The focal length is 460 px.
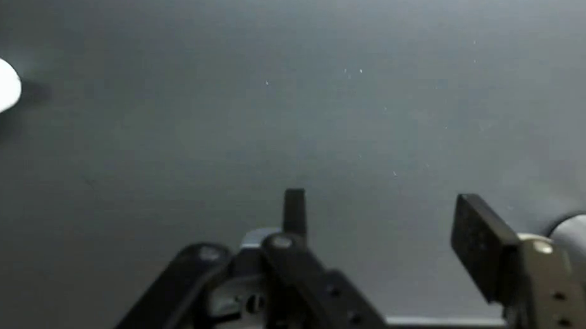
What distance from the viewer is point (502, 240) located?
13.1cm

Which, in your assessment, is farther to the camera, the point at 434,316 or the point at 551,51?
the point at 434,316

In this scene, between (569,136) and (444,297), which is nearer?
(569,136)

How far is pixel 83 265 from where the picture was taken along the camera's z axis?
2.180 ft

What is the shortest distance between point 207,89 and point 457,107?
31.9cm

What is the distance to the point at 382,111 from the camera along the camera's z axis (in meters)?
0.593

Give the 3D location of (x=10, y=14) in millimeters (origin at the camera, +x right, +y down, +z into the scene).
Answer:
(-329, -174, 545)

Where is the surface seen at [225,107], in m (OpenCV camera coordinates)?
(-0.085, -0.072, 0.587)

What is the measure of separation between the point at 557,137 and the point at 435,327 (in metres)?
0.608

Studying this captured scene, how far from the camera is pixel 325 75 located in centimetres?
57.5

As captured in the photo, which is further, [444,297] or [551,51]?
[444,297]

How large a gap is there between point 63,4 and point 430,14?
1.408ft

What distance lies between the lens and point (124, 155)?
607 millimetres

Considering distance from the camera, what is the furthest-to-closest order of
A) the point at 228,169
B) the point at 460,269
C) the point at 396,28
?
the point at 460,269
the point at 228,169
the point at 396,28

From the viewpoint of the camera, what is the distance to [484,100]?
1.936ft

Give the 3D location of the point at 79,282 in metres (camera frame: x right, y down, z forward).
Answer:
(-0.308, 0.171, 0.675)

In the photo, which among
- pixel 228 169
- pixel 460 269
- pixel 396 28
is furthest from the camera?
pixel 460 269

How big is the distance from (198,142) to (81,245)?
229 millimetres

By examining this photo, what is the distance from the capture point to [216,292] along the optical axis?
109 millimetres

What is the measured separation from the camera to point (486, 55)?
1.871 feet

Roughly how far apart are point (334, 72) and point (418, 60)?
0.105m

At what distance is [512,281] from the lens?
0.121 metres

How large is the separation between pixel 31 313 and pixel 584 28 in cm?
84.6
